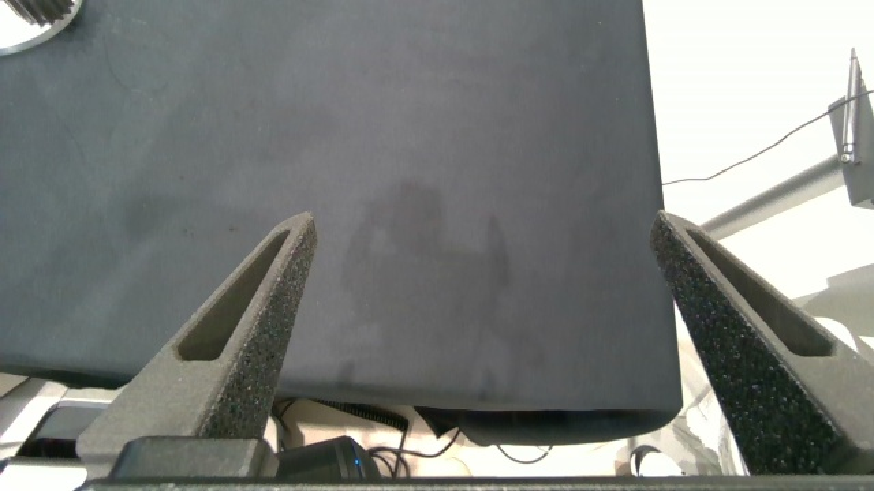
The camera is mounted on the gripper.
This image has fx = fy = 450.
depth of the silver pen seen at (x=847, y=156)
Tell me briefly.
Around 23.0 inches.
